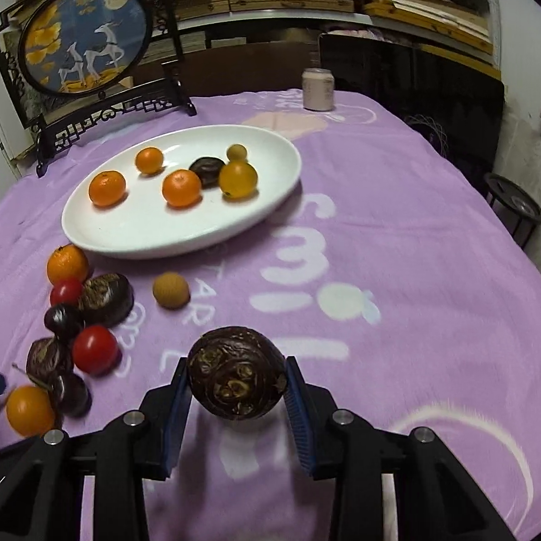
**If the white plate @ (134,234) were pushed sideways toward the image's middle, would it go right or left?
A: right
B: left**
A

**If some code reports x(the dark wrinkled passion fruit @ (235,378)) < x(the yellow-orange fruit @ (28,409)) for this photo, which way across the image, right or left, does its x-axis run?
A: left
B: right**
A

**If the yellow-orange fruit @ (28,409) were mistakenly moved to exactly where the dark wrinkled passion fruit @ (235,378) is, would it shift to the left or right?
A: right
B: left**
A

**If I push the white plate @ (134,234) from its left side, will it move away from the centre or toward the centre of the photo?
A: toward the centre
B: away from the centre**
A

